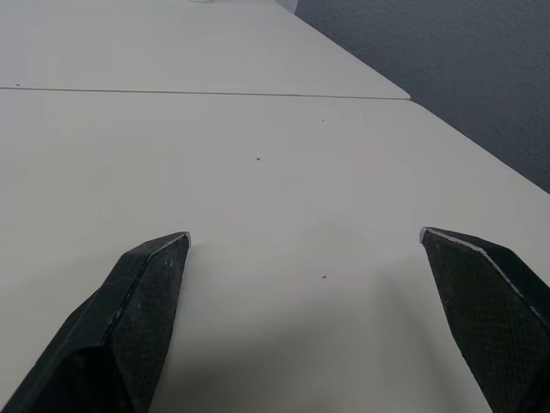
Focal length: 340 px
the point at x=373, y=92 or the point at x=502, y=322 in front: The point at x=502, y=322.
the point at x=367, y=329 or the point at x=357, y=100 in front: The point at x=367, y=329.
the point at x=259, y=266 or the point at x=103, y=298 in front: The point at x=103, y=298.
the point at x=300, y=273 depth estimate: 12 centimeters.
